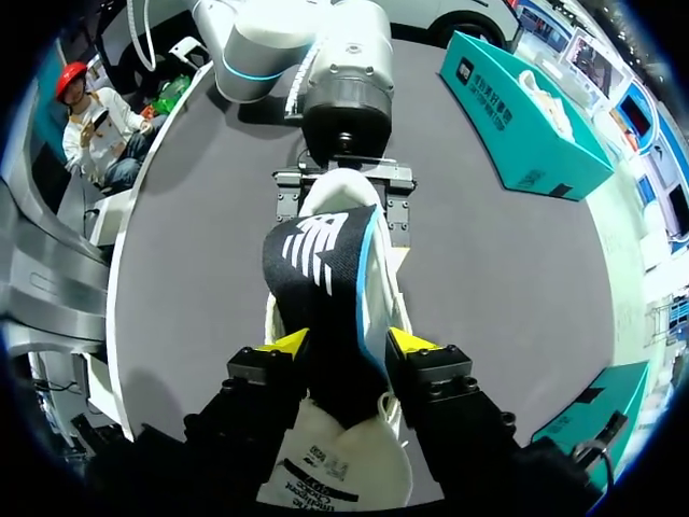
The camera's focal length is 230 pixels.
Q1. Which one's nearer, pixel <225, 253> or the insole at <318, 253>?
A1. the insole at <318, 253>

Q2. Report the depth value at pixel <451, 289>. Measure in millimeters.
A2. approx. 238 millimeters

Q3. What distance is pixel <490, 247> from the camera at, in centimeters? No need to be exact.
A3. approx. 26 centimeters

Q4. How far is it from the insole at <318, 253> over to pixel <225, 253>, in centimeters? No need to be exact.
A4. approx. 18 centimeters

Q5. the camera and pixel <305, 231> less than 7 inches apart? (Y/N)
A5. Y

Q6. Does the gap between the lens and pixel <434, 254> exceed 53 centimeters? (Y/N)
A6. N

